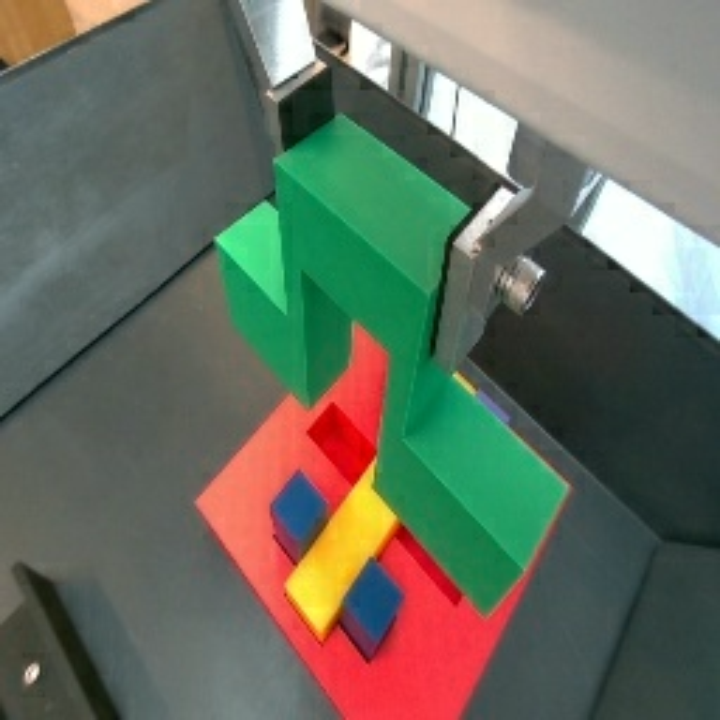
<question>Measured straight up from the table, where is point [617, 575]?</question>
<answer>0 millimeters</answer>
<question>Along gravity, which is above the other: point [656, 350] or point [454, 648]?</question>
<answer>Point [656, 350]</answer>
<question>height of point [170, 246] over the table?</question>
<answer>20 millimeters</answer>
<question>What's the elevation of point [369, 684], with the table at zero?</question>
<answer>54 millimeters</answer>
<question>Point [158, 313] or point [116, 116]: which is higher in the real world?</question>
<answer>Point [116, 116]</answer>
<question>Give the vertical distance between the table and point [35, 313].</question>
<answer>39 millimeters</answer>
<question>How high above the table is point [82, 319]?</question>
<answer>19 millimeters</answer>
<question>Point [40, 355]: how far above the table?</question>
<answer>18 millimeters</answer>
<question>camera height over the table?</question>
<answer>411 millimeters</answer>
